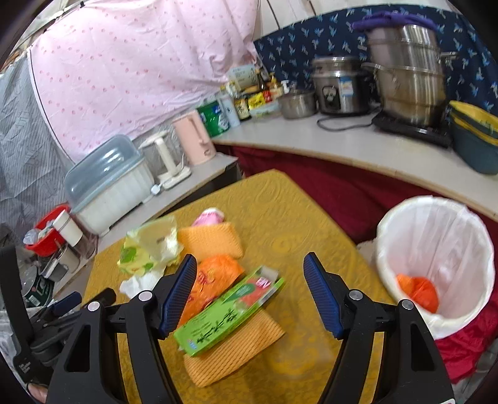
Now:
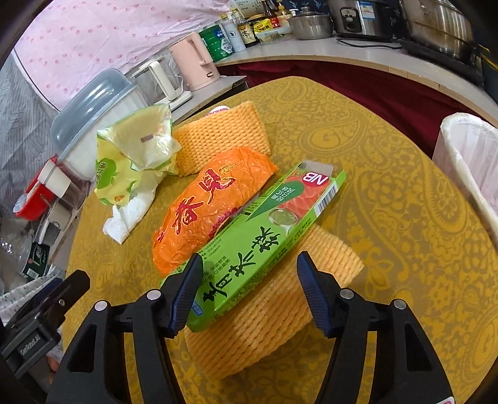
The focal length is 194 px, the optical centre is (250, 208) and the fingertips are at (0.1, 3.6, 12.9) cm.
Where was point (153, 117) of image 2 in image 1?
[165, 224]
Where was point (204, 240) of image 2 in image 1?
[198, 311]
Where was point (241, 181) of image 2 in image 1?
[220, 280]
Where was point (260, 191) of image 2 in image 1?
[230, 286]
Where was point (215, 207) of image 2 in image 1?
[204, 294]
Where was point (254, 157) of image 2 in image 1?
[228, 264]
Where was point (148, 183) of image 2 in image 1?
[160, 266]
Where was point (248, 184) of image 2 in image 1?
[223, 282]
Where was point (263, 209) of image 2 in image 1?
[231, 299]
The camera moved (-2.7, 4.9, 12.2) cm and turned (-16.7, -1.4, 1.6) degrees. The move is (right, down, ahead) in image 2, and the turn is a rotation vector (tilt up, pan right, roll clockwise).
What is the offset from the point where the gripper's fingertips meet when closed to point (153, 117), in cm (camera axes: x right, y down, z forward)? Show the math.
In image 1: (165, 224)
Lens distortion: too large to triangulate
Estimated depth ≈ 18.5 cm
Right of the camera ≈ -11.2 cm
Down from the camera ≈ -10.6 cm
Offset = (right, down, depth) - fingertips = (-11.2, -10.6, 18.5) - (0.1, 3.6, 12.9) = (-11.3, -14.2, 5.6) cm
Between the fingers? no
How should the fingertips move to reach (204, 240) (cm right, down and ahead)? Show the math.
In image 1: (198, 311)
Lens distortion: too large to triangulate
Estimated depth ≈ 15.1 cm
Right of the camera = (x - centre x) * depth / focal length = (204 - 250) * 15.1 / 194 = -3.6 cm
Down from the camera = (y - centre y) * depth / focal length = (240 - 208) * 15.1 / 194 = 2.5 cm
Offset = (right, down, depth) - fingertips = (-3.6, 2.5, 15.1) - (0.1, 3.6, 12.9) = (-3.7, -1.1, 2.2) cm
Between the fingers? no
